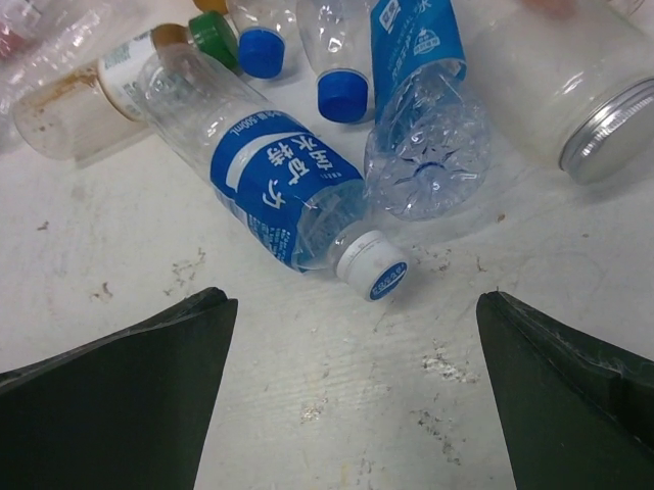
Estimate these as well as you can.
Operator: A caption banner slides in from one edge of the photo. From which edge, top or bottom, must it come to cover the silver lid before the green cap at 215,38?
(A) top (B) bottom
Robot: (B)
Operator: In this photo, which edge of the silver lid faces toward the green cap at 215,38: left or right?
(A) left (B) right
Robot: (A)
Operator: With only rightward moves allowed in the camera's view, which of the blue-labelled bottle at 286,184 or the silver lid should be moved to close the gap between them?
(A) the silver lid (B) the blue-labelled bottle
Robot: (B)
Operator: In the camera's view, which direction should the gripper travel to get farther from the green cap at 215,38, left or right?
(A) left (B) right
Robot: (B)
